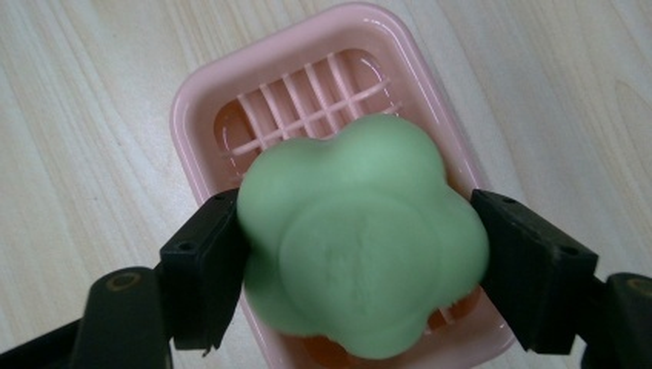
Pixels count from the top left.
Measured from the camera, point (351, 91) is one hundred twenty-nine millimetres away.
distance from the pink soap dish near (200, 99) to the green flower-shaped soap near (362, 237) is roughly seventy-two millimetres
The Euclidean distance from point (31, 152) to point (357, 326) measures one hundred fifty-nine millimetres.
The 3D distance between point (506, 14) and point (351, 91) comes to seventy-two millimetres.
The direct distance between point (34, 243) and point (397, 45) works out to one hundred sixty-seven millimetres.
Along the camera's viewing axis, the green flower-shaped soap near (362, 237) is sixty-six millimetres out.
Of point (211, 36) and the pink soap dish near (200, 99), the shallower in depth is the pink soap dish near (200, 99).
